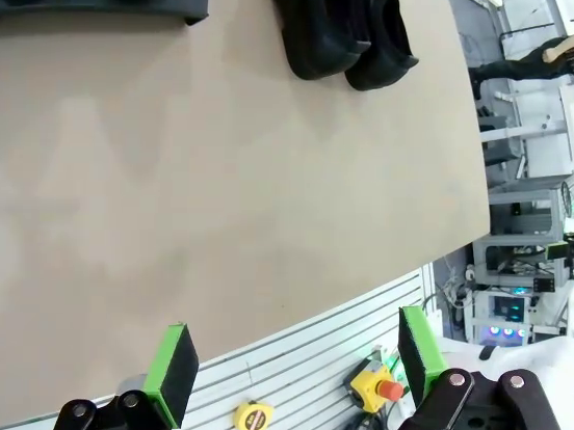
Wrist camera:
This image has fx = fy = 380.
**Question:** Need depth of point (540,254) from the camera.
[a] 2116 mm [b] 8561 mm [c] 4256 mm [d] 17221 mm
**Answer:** a

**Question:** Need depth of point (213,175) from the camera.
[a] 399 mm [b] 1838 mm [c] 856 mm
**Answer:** a

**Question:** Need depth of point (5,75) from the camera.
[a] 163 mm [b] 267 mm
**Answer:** b

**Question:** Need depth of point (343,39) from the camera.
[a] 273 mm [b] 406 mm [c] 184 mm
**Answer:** b

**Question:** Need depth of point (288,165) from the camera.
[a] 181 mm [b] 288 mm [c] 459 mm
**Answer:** c

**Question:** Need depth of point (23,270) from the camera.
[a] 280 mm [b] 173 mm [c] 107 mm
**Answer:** a

